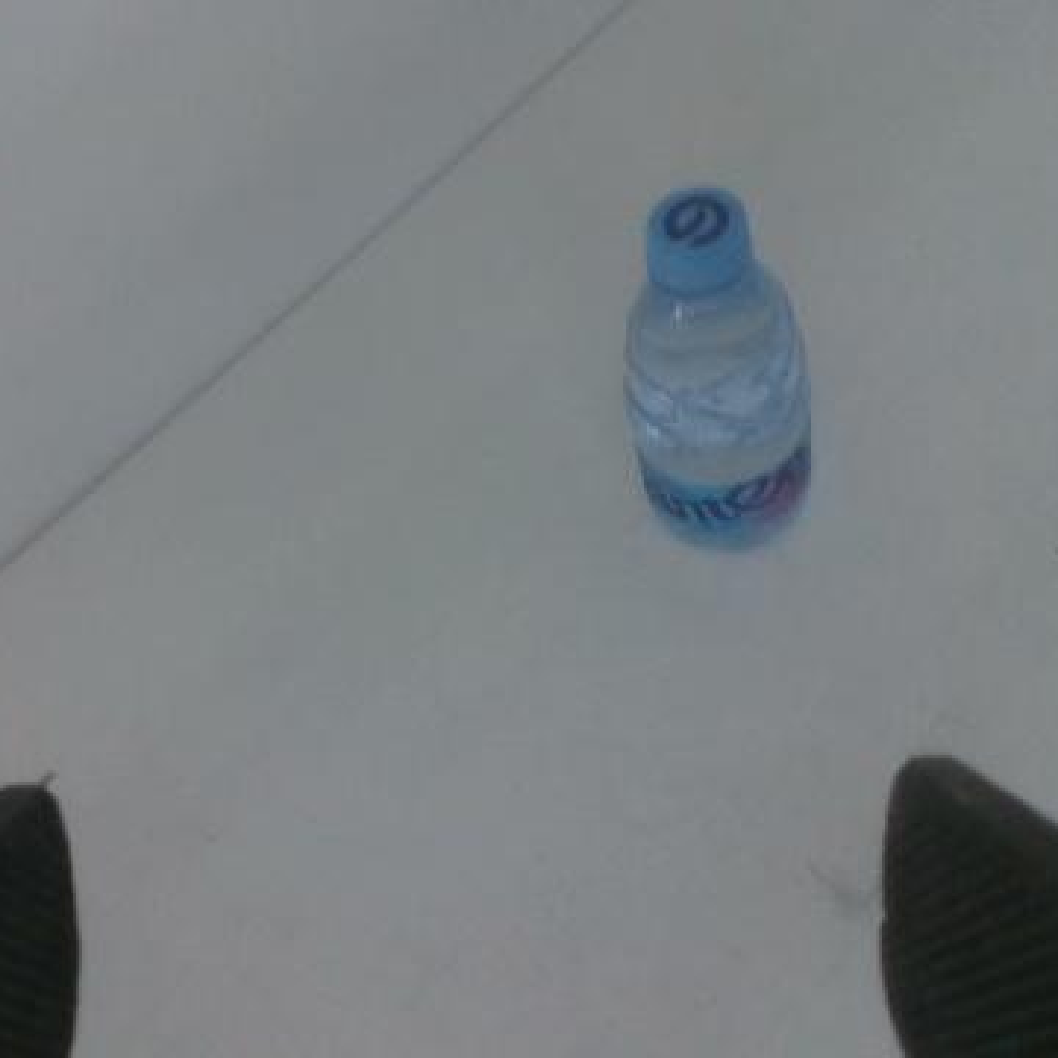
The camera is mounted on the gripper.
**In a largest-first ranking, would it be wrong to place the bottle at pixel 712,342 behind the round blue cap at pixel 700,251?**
Yes

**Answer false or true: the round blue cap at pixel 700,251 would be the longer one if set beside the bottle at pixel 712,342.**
False

